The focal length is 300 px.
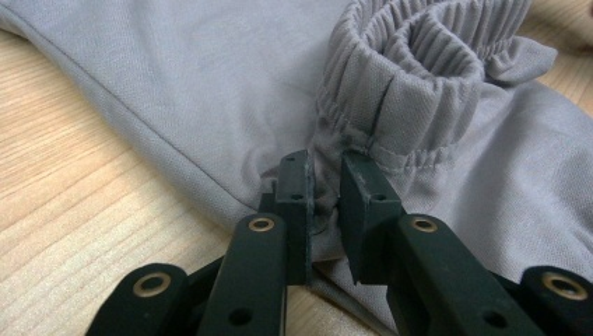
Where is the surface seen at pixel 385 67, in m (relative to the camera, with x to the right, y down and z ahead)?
(0.026, -0.029, 0.089)

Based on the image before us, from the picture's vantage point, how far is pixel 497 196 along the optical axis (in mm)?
123

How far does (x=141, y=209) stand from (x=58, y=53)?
72mm

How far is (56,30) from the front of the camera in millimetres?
128

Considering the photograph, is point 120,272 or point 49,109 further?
point 49,109

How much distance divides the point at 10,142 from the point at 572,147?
0.251 meters

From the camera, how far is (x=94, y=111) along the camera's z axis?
0.121m

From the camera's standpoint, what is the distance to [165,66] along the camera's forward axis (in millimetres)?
128

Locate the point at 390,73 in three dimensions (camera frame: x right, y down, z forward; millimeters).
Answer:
(28, -28, 89)

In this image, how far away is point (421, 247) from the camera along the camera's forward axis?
0.061 m

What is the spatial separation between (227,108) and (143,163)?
0.123ft

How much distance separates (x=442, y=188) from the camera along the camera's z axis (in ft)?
0.378

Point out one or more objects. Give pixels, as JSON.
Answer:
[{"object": "gathered waistband", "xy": [411, 77]}]

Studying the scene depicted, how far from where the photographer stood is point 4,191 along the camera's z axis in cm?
10.9

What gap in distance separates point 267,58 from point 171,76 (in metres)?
0.047

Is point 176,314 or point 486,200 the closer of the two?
point 176,314

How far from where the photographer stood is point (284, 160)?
0.096 m

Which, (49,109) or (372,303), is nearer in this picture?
(372,303)
